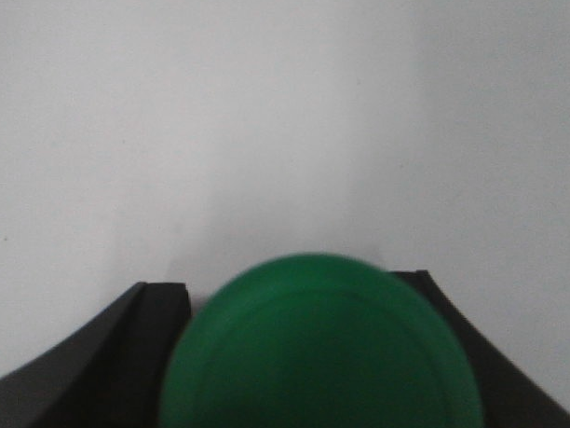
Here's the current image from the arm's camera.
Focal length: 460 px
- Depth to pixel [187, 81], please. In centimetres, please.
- 15.5 centimetres.
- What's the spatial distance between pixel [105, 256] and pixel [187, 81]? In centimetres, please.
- 6.3 centimetres.
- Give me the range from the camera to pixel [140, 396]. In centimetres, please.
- 8.0 centimetres.
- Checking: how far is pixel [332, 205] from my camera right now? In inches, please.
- 5.7 inches.
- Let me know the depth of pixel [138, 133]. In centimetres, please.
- 15.1 centimetres.
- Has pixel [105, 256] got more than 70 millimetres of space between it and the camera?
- Yep.
